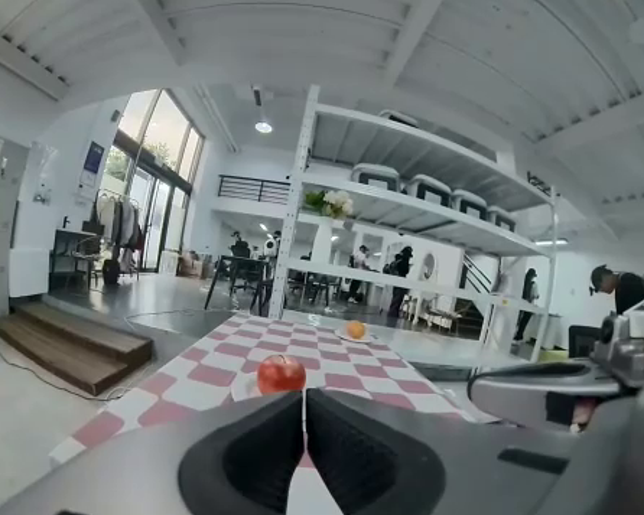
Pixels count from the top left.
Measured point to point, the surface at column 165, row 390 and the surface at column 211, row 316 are 2.23m apart.
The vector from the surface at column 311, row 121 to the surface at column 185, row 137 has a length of 5.23m.
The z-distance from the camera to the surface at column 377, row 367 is 0.53m.
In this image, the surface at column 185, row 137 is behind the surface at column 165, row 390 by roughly 4.27m.
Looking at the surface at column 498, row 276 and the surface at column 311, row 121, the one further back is the surface at column 498, row 276.
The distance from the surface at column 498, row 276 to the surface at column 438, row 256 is 3.06m.
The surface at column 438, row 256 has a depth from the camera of 4.81m.
